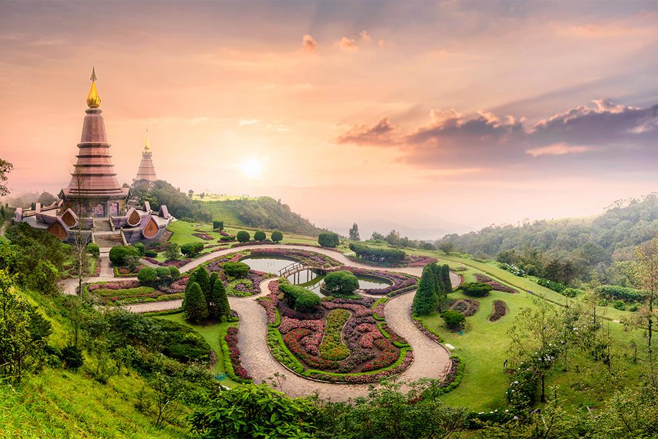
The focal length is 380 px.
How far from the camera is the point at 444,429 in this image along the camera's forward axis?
11.8 meters

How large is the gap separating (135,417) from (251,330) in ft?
49.4

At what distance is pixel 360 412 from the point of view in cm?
1153

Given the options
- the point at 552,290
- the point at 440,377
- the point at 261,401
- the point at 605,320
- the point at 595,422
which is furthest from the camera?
the point at 552,290

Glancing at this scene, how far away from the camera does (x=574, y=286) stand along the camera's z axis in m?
41.3

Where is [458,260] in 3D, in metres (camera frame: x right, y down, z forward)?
(16.10, 5.16, 47.09)

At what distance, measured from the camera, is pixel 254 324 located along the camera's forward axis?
2666 cm

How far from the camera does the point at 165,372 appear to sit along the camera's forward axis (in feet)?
51.7

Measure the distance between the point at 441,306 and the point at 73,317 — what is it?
23969 millimetres

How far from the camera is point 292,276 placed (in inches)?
1636

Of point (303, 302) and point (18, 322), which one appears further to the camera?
point (303, 302)

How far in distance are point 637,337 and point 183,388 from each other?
2516 cm

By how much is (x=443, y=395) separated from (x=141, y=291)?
23977mm

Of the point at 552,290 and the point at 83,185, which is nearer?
the point at 552,290

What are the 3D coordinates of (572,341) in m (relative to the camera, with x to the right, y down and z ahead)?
(12.08, 6.05, 18.80)

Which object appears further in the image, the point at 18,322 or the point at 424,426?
the point at 424,426

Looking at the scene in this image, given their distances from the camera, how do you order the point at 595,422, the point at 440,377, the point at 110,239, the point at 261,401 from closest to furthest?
the point at 261,401, the point at 595,422, the point at 440,377, the point at 110,239

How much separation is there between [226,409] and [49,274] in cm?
1508

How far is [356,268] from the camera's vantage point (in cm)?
4306

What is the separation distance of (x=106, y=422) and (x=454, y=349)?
64.3 ft

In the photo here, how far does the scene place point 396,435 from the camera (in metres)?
10.9

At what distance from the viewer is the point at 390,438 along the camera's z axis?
10844 millimetres

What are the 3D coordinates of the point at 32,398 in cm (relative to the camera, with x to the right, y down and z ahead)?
(-627, 378, 800)
